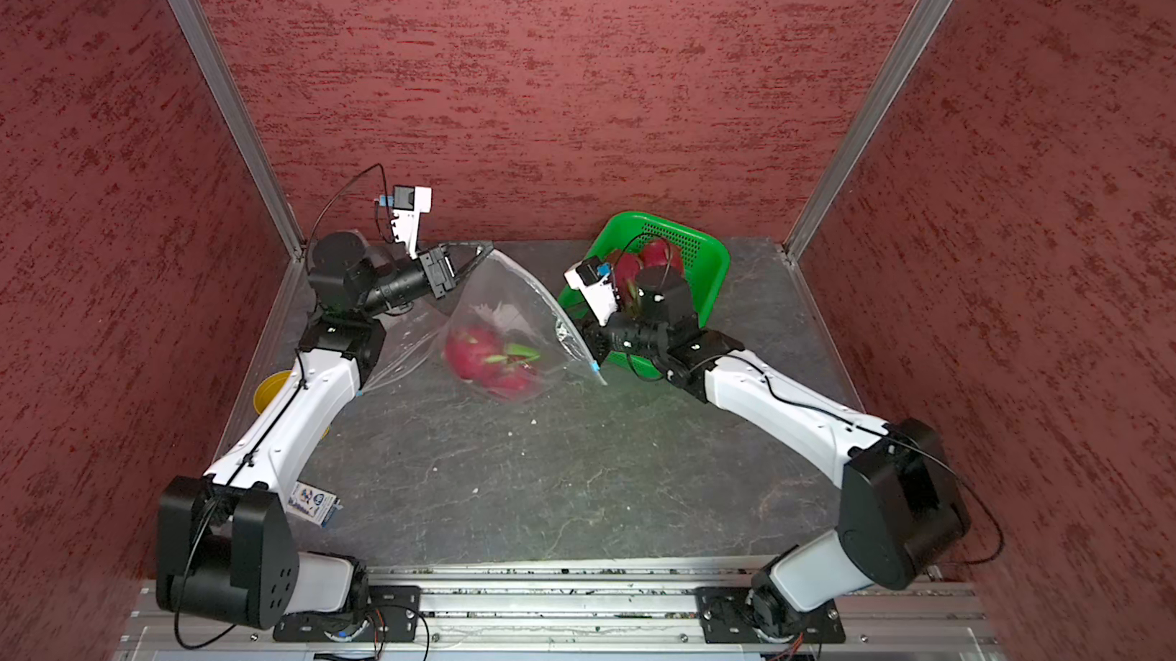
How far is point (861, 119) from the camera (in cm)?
98.9
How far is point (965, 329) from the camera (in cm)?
79.1
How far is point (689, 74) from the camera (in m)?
0.94
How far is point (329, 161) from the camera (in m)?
1.09
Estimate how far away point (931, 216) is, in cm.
86.2
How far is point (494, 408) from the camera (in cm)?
97.1
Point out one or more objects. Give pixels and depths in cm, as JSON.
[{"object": "aluminium rail frame", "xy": [512, 624], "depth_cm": 75.2}]
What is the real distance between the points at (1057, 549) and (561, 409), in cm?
68.4
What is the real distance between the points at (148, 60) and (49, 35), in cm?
17.2
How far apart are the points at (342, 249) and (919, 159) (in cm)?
94.8
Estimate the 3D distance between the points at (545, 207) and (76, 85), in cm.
80.5
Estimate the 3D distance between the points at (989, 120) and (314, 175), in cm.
118.2
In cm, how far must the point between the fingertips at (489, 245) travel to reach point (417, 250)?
10.3
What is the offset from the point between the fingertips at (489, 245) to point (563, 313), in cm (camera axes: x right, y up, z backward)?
10.2, -9.2, -2.4
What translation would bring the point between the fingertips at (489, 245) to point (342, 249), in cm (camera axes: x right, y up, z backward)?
-15.6, -1.5, 12.1
